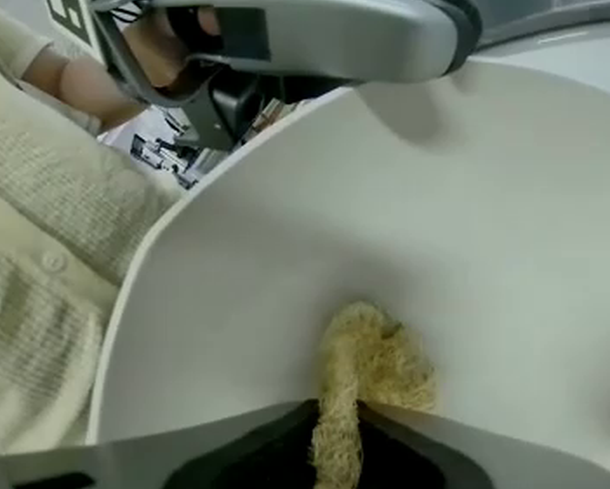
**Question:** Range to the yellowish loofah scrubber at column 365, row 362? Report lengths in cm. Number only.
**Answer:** 11.2

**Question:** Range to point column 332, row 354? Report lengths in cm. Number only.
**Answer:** 11.0

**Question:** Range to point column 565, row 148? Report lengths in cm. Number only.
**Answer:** 8.5

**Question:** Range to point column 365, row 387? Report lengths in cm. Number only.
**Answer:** 10.7

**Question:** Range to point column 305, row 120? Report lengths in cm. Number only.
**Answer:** 8.9

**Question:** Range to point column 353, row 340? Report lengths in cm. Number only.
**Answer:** 11.4

